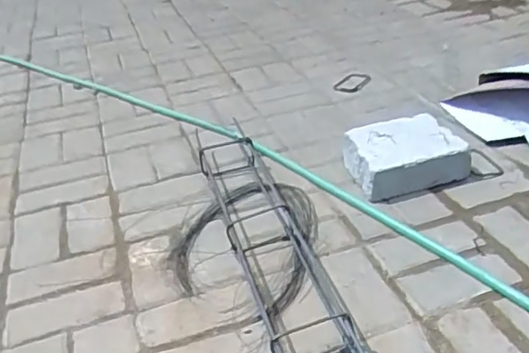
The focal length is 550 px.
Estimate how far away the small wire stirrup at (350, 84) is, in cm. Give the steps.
Opposite edges: (333, 88), (371, 76)
Actual size ≈ 12.0 cm
Size in the image = √((371 − 333)² + (88 − 76)²) = 40 px
Depth = focal length × actual size ÷ size in the image = 550 × 12.0 ÷ 40 = 165.0 cm
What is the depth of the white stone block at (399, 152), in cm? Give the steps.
Opposite edges: (348, 171), (466, 142)
Actual size ≈ 26.6 cm
Size in the image = √((466 − 348)² + (171 − 142)²) = 122 px
Depth = focal length × actual size ÷ size in the image = 550 × 26.6 ÷ 122 = 119.9 cm
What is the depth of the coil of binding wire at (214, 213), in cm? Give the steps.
Opposite edges: (178, 240), (315, 239)
Actual size ≈ 26.7 cm
Size in the image = √((315 − 178)² + (240 − 239)²) = 137 px
Depth = focal length × actual size ÷ size in the image = 550 × 26.7 ÷ 137 = 107.2 cm
